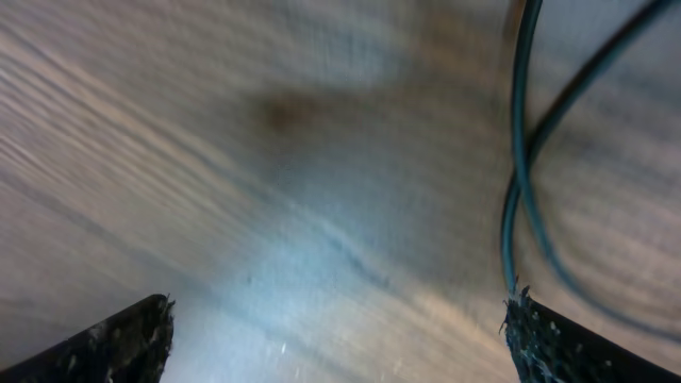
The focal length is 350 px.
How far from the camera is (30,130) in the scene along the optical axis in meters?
0.15

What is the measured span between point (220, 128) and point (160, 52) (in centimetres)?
3.4

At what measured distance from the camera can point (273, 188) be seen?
14.1 centimetres

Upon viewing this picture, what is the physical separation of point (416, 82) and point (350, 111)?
2.4cm

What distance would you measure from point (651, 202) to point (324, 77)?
118 mm

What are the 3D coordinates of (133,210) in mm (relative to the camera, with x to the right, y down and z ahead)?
(-98, 8, 161)

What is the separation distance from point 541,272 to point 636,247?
0.106ft

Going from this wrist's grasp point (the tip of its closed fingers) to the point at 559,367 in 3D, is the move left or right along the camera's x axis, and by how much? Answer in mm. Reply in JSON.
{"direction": "right", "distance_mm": 49}

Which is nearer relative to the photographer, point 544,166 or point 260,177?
point 544,166

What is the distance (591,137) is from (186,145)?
146mm

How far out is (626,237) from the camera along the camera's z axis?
121mm

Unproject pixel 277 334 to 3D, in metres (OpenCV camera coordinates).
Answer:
(-0.033, 0.074, 0.179)

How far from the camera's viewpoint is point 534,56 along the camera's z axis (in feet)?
0.34

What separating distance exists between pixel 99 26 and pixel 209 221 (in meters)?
0.09

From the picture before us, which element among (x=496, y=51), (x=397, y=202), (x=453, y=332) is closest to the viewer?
(x=496, y=51)

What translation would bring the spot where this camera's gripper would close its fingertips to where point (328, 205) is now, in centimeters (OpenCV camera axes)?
(-0.4, -2.8, 4.4)

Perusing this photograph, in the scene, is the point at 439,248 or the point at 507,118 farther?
the point at 439,248

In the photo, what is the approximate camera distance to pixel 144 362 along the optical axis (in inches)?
3.35

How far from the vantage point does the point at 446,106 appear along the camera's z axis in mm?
114

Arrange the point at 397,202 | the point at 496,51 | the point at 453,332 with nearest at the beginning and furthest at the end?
the point at 496,51
the point at 397,202
the point at 453,332

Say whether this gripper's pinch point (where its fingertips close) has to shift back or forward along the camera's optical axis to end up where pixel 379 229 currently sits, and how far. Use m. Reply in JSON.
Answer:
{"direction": "forward", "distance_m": 0.044}

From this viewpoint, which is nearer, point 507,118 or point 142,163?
point 507,118

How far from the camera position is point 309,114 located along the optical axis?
0.408 ft

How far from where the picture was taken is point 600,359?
6.2 cm

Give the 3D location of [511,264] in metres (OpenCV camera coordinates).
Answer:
(0.066, 0.028, 0.134)

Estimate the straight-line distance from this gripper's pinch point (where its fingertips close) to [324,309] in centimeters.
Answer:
7.3

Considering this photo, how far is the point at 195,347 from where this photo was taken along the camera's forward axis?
19.8cm
